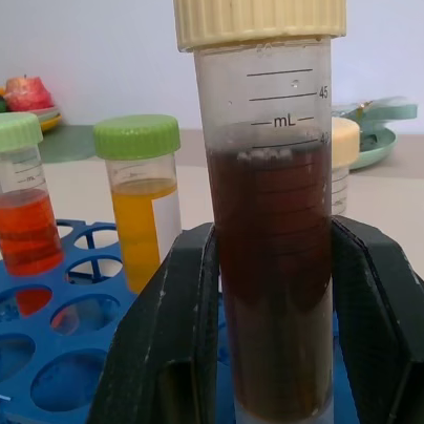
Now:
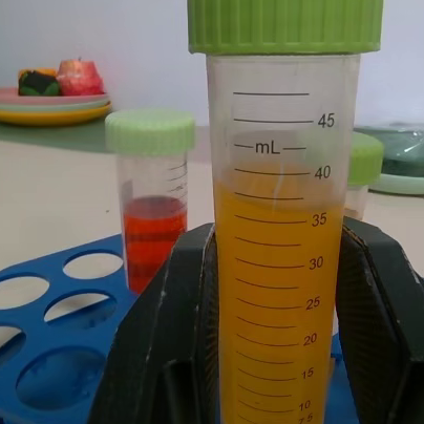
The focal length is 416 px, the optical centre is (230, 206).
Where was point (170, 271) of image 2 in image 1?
on the gripper
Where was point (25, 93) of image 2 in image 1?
out of view
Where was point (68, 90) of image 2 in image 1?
[16, 107]
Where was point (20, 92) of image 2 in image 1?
out of view
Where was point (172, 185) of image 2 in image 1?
[25, 177]
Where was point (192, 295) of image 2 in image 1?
on the gripper
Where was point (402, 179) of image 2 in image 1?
hidden
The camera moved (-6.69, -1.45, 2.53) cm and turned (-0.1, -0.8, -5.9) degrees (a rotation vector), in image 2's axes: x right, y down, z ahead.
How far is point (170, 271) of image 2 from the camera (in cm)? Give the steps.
In image 1: it moves with the camera, so can't triangulate
Depth ≈ 7.6 cm
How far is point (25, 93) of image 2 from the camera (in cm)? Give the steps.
In image 1: out of view, so can't triangulate
Depth ≈ 64.0 cm
